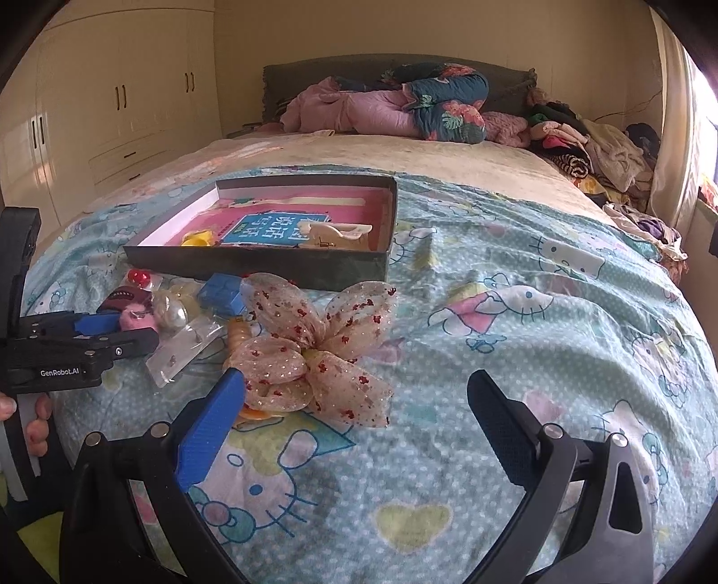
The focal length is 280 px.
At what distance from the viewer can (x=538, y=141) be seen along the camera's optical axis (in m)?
1.181

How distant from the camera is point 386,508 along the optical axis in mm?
103

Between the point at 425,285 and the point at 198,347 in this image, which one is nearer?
the point at 198,347

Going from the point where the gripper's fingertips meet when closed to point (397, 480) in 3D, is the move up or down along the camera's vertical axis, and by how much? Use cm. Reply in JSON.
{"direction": "down", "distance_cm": 5.5}

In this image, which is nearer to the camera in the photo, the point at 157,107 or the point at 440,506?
the point at 440,506

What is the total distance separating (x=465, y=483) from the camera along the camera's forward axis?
0.108 meters

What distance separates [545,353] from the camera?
0.481 ft

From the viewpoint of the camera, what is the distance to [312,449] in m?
0.128

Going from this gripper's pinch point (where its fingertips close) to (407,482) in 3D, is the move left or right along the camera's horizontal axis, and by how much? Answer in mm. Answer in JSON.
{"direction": "right", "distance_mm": 24}

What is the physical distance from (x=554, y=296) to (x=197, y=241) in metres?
0.369

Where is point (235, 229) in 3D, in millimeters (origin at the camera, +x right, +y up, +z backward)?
(-155, 86, -325)

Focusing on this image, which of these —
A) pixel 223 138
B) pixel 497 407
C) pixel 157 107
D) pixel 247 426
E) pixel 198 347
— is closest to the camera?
pixel 497 407

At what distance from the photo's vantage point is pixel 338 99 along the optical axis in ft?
3.789

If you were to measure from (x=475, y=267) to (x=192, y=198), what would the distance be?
0.399 m

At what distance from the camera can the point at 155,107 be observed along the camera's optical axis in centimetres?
147.6

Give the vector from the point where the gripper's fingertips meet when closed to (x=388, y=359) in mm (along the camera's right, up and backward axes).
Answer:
(19, -3, -38)

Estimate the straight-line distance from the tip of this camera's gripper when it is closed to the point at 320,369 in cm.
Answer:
2.0

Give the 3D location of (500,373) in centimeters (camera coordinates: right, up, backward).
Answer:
(8.9, -4.8, -14.9)

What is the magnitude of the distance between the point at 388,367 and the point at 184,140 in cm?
289.4

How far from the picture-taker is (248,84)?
195.3 cm

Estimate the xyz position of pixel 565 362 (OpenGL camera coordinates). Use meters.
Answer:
(0.142, -0.045, -0.143)

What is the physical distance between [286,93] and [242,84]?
28.65 inches

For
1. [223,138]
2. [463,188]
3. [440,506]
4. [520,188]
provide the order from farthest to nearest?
[223,138]
[520,188]
[463,188]
[440,506]

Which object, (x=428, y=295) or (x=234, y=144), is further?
(x=234, y=144)

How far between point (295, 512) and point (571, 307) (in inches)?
9.87

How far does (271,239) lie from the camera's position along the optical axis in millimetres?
295

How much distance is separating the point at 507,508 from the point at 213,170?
0.899 metres
